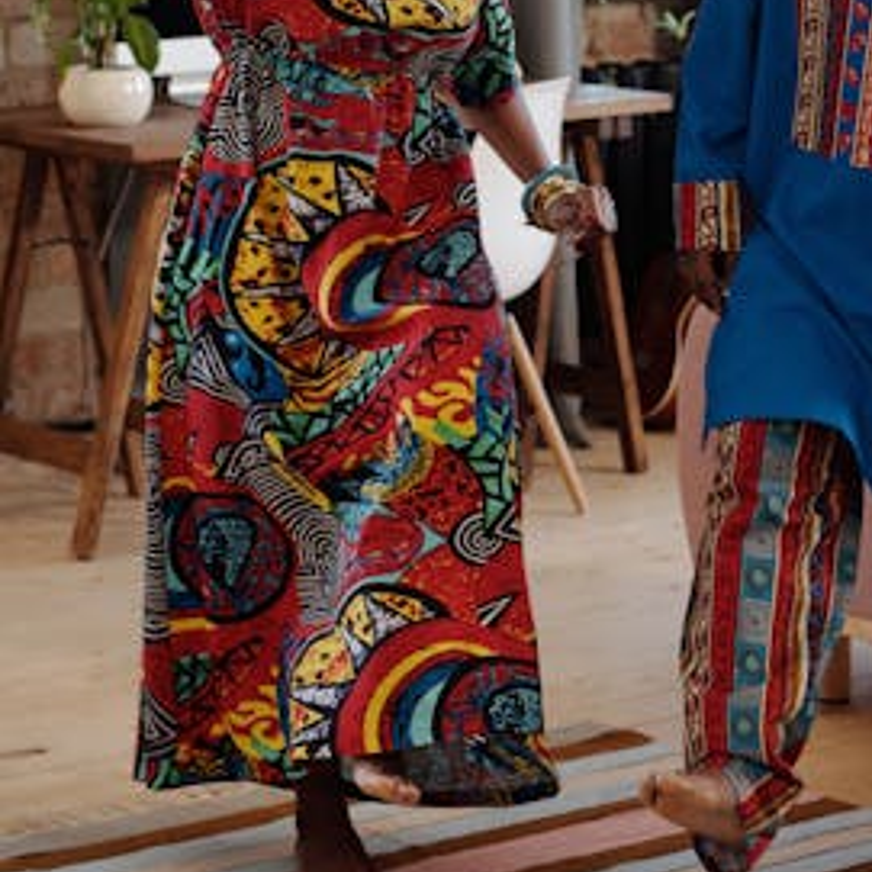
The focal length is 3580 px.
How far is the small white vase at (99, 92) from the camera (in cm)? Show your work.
Edges: (56, 96), (154, 96)
Real size ≈ 16.4 cm
Size in pixels = 154 − 56 = 98 px
Depth = focal length × real size / size in pixels = 3580 × 16.4 / 98 = 599.1 cm
